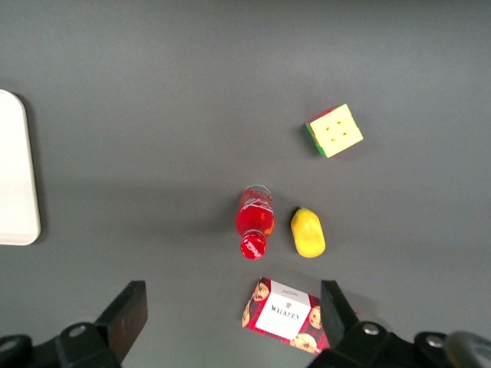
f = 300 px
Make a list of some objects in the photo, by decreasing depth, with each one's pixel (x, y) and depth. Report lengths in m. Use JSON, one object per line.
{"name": "white tray", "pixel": [20, 225], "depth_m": 0.515}
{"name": "red cookie box", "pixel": [275, 310], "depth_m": 0.500}
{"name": "yellow mango", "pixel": [309, 240], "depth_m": 0.462}
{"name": "yellow cube", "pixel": [334, 130], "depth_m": 0.417}
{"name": "red bottle", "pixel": [255, 221], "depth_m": 0.358}

